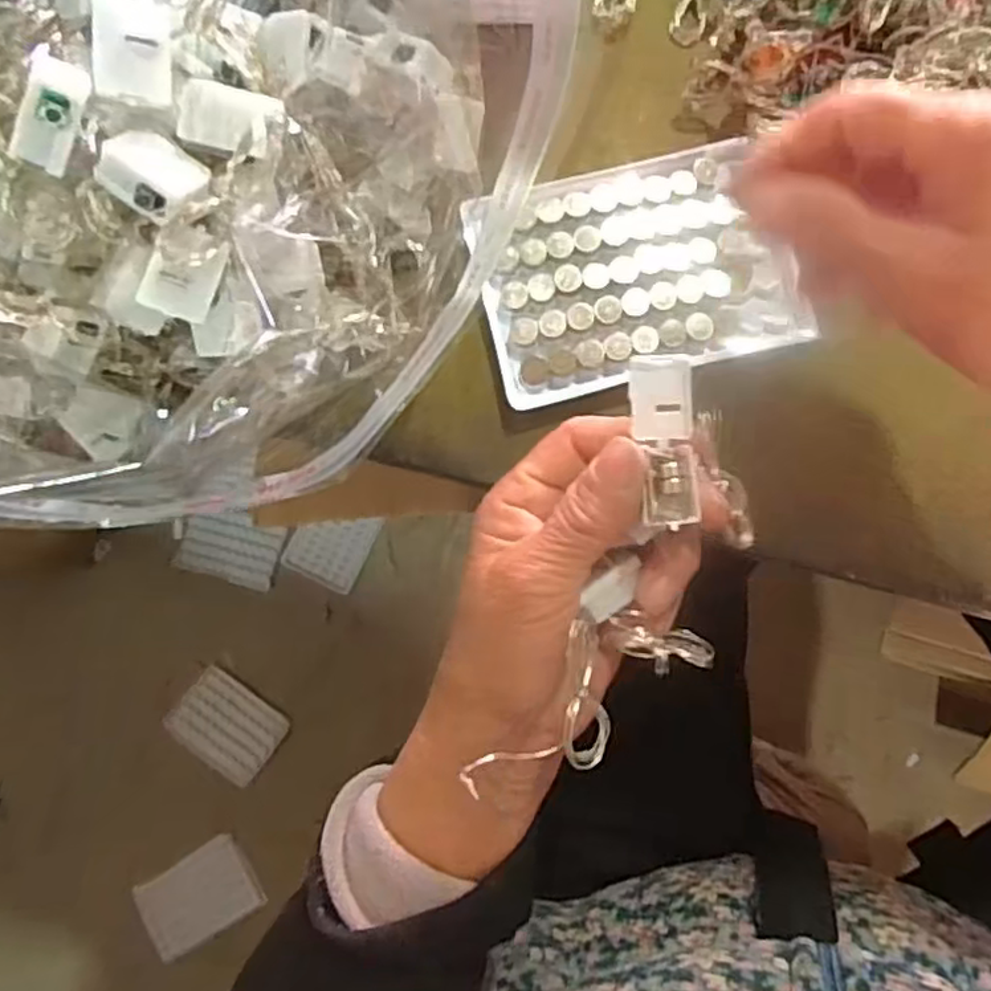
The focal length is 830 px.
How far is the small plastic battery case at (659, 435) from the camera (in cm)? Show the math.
Edge pixels: (658, 357), (669, 531)
Physical size ~ 5.7 cm
Size in pixels = sqrt((669 - 658)**2 + (531 - 357)**2) = 174 px
Depth = focal length * physical size / size in pixels = 830 * 5.7 / 174 = 27.2 cm
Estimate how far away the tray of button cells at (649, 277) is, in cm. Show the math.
Edge pixels: (489, 338), (790, 259)
Physical size ~ 12.8 cm
Size in pixels = sqrt((790 - 489)**2 + (338 - 259)**2) = 311 px
Depth = focal length * physical size / size in pixels = 830 * 12.8 / 311 = 34.2 cm
